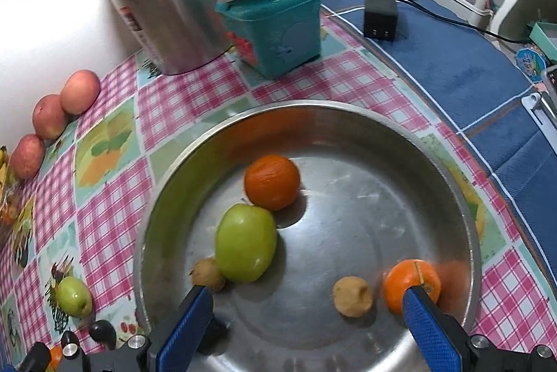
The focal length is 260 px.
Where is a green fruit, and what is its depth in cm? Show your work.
Location: (247, 229)
Endpoints: (237, 281), (252, 206)
Size in the image = sqrt((252 - 237)^2 + (281 - 206)^2) = 76 px
Actual size: about 4.8 cm
Depth = focal length * actual size / size in the image = 260 * 4.8 / 76 = 16.4 cm
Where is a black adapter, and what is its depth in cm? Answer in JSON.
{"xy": [380, 14], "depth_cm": 20.7}
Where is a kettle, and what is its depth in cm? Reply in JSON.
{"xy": [172, 42], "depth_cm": 21.4}
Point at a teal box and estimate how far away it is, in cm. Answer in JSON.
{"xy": [273, 27], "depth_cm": 17.1}
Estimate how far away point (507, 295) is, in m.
0.152
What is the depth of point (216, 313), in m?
0.175
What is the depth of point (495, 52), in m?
0.230
